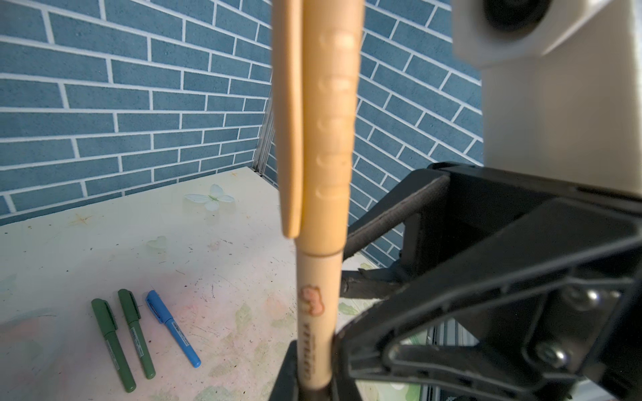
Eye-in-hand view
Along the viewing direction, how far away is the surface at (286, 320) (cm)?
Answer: ~42.7 centimetres
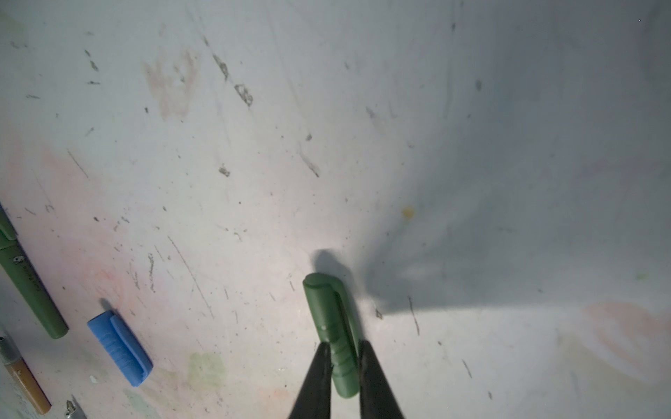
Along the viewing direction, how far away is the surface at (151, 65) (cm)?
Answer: ~9.8 centimetres
